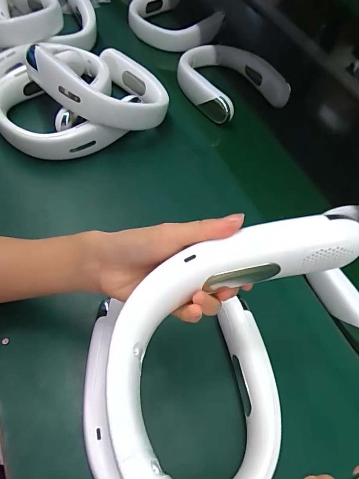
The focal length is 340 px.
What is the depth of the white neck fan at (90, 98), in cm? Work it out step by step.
Edges: (31, 45), (163, 119)
True size ≈ 24.3 cm
Size in the image = √((163 − 31)² + (119 − 45)²) = 151 px
Depth = focal length × true size ÷ size in the image = 340 × 24.3 ÷ 151 = 54.7 cm
